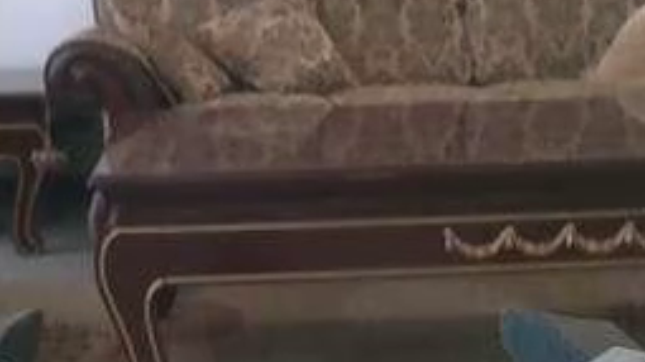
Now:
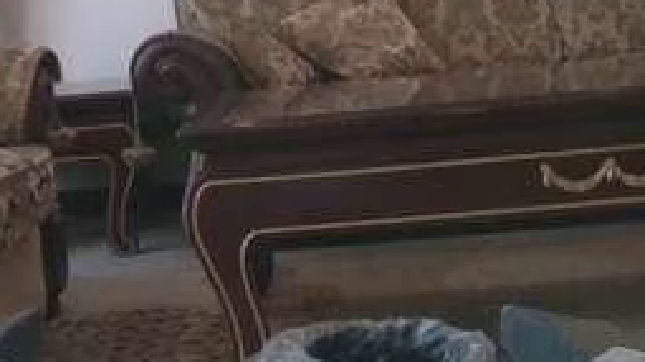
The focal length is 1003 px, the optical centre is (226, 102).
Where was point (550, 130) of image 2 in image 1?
[456, 195]
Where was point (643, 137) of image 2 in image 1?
[543, 208]
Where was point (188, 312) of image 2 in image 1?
[89, 331]
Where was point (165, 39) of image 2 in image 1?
[82, 45]
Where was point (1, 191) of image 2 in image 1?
out of view
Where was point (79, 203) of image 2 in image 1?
out of view
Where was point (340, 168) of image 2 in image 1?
[249, 222]
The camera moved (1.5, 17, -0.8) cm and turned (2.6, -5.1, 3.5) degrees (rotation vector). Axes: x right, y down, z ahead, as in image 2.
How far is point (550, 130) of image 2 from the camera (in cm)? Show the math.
In image 1: (456, 195)
Lens distortion: small
Without the rotation = (456, 195) rotated by (-2.6, 5.1, -3.5) degrees = (560, 227)
Disparity in y = 227 - 130 = 97 px
Pixels from centre = 227 - 102 = 125 px
Depth = (focal length · move down - pixels from centre · move ahead) / disparity = (1003 · 17 - 125 · (-0.8)) / 97 = (17051 - (-100)) / 97 = 17151 / 97 = 176.8 cm
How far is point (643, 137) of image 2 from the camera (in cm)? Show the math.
In image 1: (543, 208)
Lens distortion: small
Without the rotation = (543, 208) rotated by (-2.6, 5.1, -3.5) degrees = (654, 235)
Disparity in y = 235 - 137 = 98 px
Pixels from centre = 235 - 102 = 133 px
Depth = (focal length · move down - pixels from centre · move ahead) / disparity = (1003 · 17 - 133 · (-0.8)) / 98 = (17051 - (-106.4)) / 98 = 17157.4 / 98 = 175.1 cm
